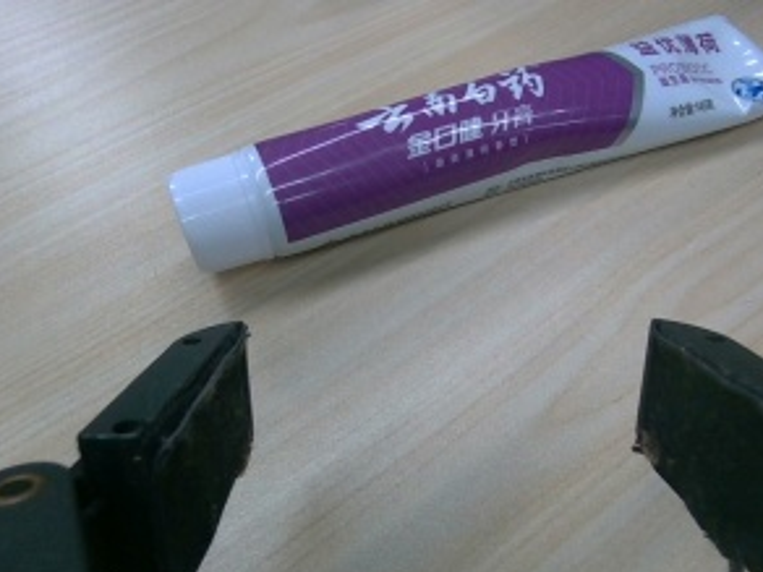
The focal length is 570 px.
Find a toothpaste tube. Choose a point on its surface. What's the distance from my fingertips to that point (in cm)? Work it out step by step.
Where the fingertips would meet: at (450, 351), depth ≈ 11.4 cm
Toothpaste tube: at (518, 126), depth ≈ 15.2 cm
Ahead = object depth - fingertip depth = 15.2 - 11.4 = 3.8 cm
Right of the fingertips ≈ 2.2 cm
Down from the fingertips ≈ -5.8 cm
Straight-line distance = sqrt(ahead^2 + right^2 + down^2) = sqrt(3.8^2 + 2.2^2 + (-5.8)^2) = 7.3 cm
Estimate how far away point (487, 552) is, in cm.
12.0
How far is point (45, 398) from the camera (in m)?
0.140
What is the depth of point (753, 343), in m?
0.146
